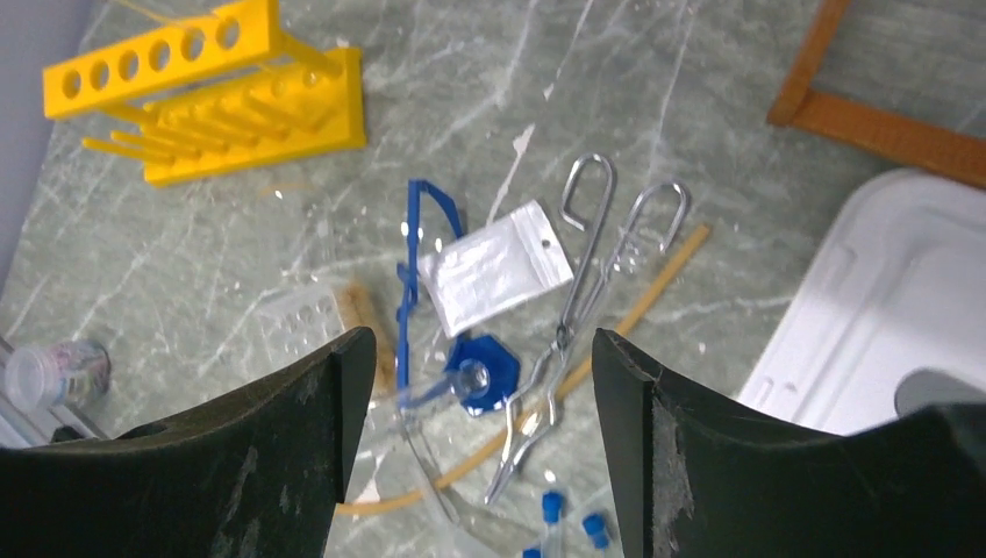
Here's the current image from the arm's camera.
[request] After a quarter turn to the left, which edge would the yellow holed rack seen at (276, 115) be closer to, the bottom or top?
[reply] Bottom
[request] Moving sideways at a steady speed, the yellow holed rack seen at (276, 115) would exit the picture quickest by heading which way, left or right?
[reply] Left
